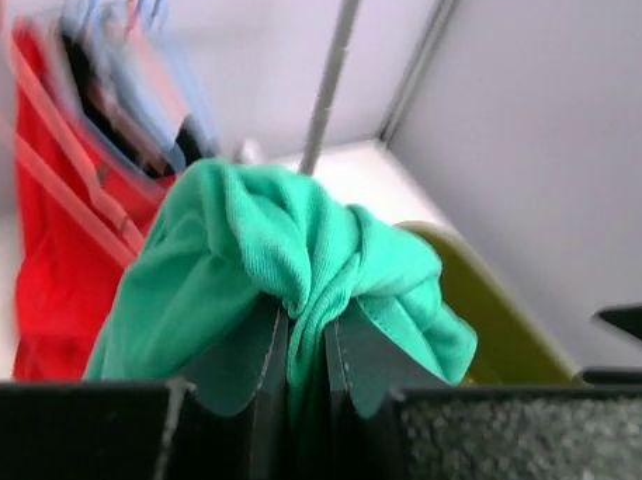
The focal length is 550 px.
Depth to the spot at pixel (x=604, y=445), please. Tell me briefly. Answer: In this image, the depth of the spot at pixel (x=604, y=445) is roughly 0.032 metres.
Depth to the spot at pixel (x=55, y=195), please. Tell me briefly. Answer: In this image, the depth of the spot at pixel (x=55, y=195) is roughly 0.630 metres.
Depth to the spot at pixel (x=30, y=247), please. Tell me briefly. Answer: In this image, the depth of the spot at pixel (x=30, y=247) is roughly 0.673 metres.
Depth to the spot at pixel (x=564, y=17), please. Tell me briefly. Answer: In this image, the depth of the spot at pixel (x=564, y=17) is roughly 0.827 metres.
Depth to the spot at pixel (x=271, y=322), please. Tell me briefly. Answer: In this image, the depth of the spot at pixel (x=271, y=322) is roughly 0.104 metres.
